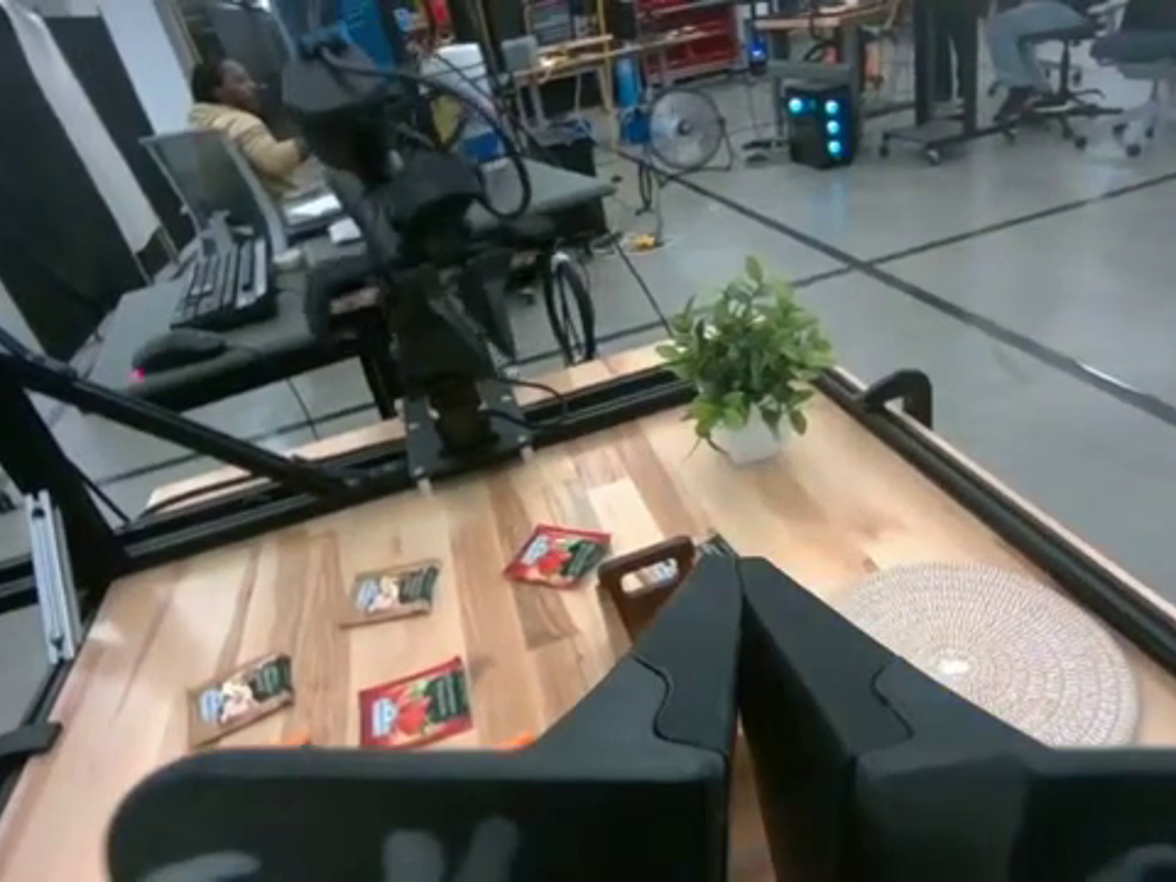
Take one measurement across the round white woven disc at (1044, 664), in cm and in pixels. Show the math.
Actual size ~ 17.7 cm
Edges: (882, 571), (1135, 717)
Apparent size = sqrt((1135 - 882)**2 + (717 - 571)**2) = 292 px
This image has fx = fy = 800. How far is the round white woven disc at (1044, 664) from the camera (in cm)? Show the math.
Distance from the camera = focal length * actual size / apparent size = 800 * 17.7 / 292 = 48.5 cm
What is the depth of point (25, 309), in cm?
339.0
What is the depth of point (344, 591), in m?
0.67
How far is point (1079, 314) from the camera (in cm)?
274.9
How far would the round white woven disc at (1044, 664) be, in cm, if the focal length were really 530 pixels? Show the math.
Distance from the camera = focal length * actual size / apparent size = 530 * 17.7 / 292 = 32.1 cm
